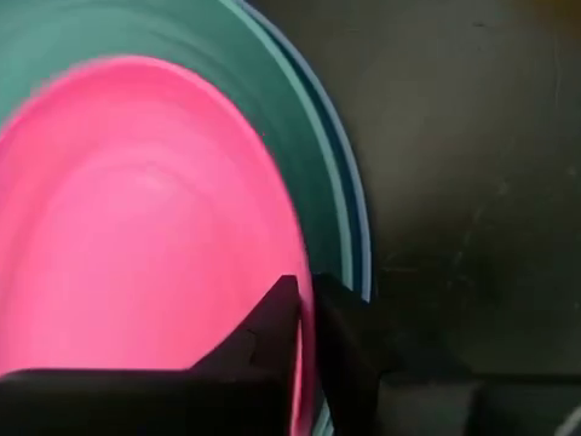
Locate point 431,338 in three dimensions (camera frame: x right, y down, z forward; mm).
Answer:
(54, 46, 152)

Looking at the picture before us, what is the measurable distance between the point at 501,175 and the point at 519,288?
42 mm

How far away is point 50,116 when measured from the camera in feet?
0.534

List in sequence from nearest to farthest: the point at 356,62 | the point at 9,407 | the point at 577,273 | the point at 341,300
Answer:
the point at 9,407, the point at 341,300, the point at 577,273, the point at 356,62

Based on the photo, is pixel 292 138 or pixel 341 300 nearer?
pixel 341 300

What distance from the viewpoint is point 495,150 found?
5.90 inches

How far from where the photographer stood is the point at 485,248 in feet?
0.489

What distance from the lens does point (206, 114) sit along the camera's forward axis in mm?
141

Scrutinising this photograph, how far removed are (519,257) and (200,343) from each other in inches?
4.75

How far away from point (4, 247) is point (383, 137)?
0.179m

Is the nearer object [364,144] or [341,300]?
[341,300]

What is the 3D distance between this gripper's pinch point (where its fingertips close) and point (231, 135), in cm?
6.1

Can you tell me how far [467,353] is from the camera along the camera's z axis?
5.86 inches

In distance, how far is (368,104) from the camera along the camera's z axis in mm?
163

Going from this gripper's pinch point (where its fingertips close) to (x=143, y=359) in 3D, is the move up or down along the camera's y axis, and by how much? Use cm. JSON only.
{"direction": "down", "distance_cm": 3.6}

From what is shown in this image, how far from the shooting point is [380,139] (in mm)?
161

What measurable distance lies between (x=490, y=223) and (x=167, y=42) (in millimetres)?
151

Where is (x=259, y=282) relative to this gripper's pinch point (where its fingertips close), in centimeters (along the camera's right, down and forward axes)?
(-1.4, 0.2, 2.4)

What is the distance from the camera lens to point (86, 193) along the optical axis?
0.541ft

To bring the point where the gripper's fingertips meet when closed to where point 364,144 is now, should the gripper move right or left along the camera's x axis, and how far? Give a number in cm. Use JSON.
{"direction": "right", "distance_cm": 2.7}

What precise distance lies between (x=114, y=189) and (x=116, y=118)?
0.029 m

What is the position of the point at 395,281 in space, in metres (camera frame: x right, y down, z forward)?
(0.041, 0.025, 0.157)

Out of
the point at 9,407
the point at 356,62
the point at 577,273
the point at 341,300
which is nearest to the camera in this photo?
the point at 9,407

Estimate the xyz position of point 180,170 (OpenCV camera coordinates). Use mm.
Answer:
(-43, -19, 150)

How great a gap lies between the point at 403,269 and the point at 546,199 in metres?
0.055

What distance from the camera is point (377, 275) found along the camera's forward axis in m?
0.159

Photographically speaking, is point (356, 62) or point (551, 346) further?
point (356, 62)
